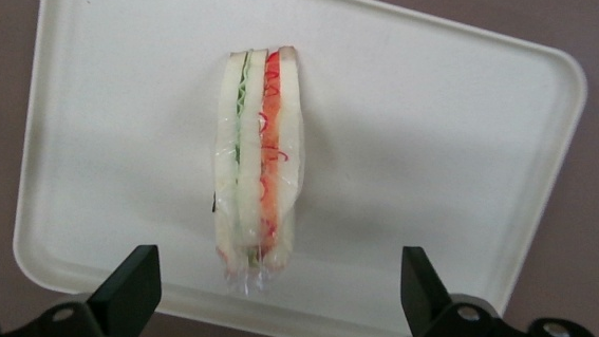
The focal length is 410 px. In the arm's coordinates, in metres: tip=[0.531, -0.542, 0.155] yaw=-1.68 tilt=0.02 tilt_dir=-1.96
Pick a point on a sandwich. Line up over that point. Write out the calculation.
Sandwich: at (259, 161)
Where the gripper would land: (289, 197)
Offset right in the picture ≈ -0.017 m
Offset up in the picture ≈ 0.017 m
Picture right, in the arm's axes = (cos(yaw), sin(yaw)) = (cos(-1.68), sin(-1.68)) = (-0.109, -0.994)
Picture up, in the arm's axes = (-sin(yaw), cos(yaw)) = (0.994, -0.109)
Move = offset right * picture right + offset up * picture up = -0.017 * (-0.109, -0.994) + 0.017 * (0.994, -0.109) = (0.019, 0.015) m
Goal = tip + move = (0.531, -0.542) + (0.019, 0.015) = (0.550, -0.527) m
Distance to move = sqrt(0.019^2 + 0.015^2) = 0.024 m
Lined up already (within 0.02 m)? 0.024 >= 0.02, so no
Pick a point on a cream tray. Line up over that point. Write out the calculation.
Cream tray: at (417, 136)
Where the gripper would land: (289, 197)
Offset right in the picture ≈ 0.093 m
Offset up in the picture ≈ 0.014 m
Picture right, in the arm's axes = (cos(yaw), sin(yaw)) = (cos(-1.68), sin(-1.68)) = (-0.109, -0.994)
Picture up, in the arm's axes = (-sin(yaw), cos(yaw)) = (0.994, -0.109)
Move = offset right * picture right + offset up * picture up = 0.093 * (-0.109, -0.994) + 0.014 * (0.994, -0.109) = (0.004, -0.094) m
Goal = tip + move = (0.531, -0.542) + (0.004, -0.094) = (0.535, -0.636) m
Distance to move = sqrt(0.004^2 + (-0.094)^2) = 0.094 m
Lined up already (within 0.02 m)? 0.094 >= 0.02, so no
